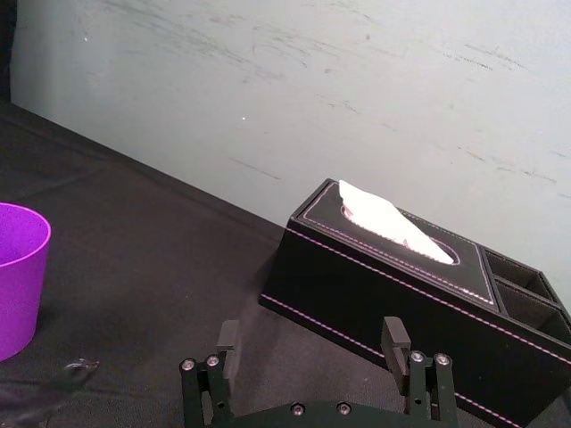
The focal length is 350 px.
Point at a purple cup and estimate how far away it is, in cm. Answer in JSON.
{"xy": [16, 276], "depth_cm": 17.9}
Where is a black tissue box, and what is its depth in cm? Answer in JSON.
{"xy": [401, 268], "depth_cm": 26.6}
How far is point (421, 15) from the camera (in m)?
0.539
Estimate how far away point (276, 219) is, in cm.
75.0
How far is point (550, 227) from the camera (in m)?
0.590
